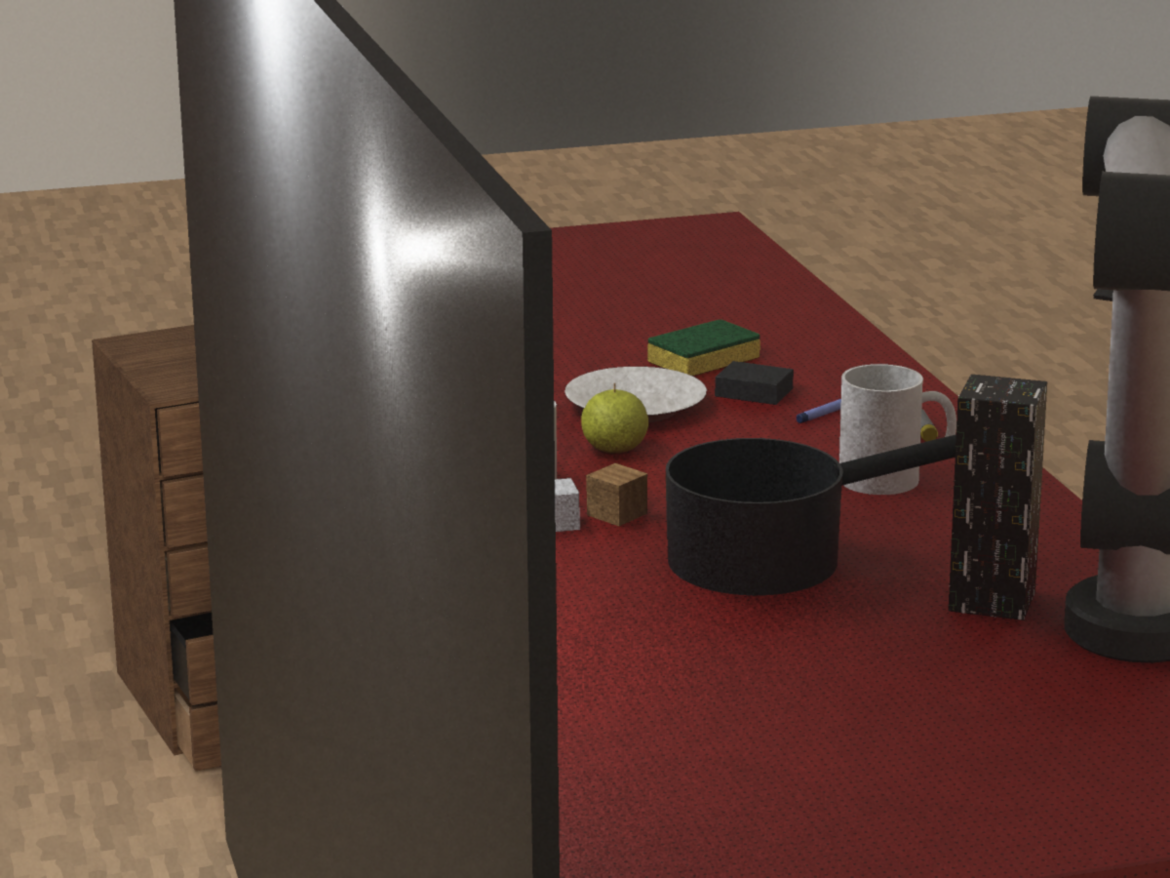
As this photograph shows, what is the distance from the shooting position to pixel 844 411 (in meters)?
2.787

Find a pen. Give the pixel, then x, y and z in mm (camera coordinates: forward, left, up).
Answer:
[819, 412], at (2996, -259, 30)

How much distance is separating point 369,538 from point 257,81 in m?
0.609

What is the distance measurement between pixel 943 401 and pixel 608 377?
45.1 cm

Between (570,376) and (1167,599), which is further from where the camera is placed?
(570,376)

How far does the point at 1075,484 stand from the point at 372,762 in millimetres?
2816

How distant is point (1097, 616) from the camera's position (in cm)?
242.8

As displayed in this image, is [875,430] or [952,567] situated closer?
[952,567]

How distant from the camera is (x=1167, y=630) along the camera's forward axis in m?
2.406

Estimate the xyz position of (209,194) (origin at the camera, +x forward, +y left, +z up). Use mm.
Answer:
(3313, 459, 298)

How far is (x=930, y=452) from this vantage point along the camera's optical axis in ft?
8.578

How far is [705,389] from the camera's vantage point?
302.5 centimetres

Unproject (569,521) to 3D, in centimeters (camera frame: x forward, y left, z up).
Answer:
(270.5, 1.5, -8.2)

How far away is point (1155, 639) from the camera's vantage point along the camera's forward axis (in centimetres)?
240.6

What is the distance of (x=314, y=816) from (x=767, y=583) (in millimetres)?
695

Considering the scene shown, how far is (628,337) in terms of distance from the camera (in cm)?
326.2

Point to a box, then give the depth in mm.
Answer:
(996, 496), 2468 mm

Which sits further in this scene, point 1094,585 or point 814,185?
point 814,185

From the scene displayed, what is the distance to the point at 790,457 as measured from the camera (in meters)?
2.673
